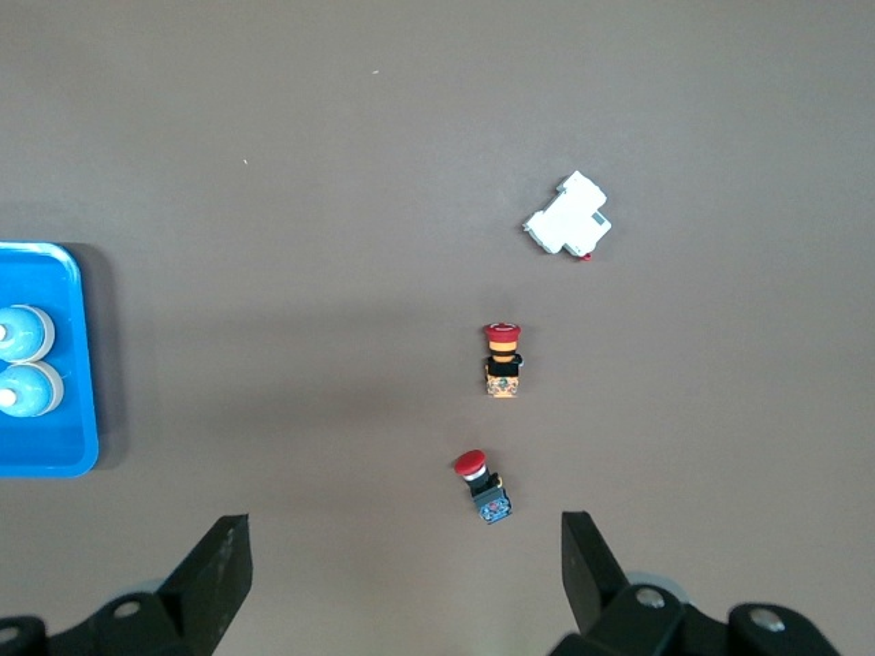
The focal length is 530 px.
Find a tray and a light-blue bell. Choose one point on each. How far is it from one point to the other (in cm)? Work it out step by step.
Tray: at (52, 444), depth ≈ 61.4 cm
Light-blue bell: at (25, 327), depth ≈ 55.5 cm
Gap across the image ≈ 13.8 cm
Depth gap = 61.4 - 55.5 = 5.9 cm
Distance = sqrt(gap across the image^2 + depth gap^2) = sqrt(13.8^2 + 5.9^2) = 15.0 cm
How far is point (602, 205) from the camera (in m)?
0.564
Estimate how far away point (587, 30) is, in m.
0.537
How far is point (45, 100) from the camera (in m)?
0.556
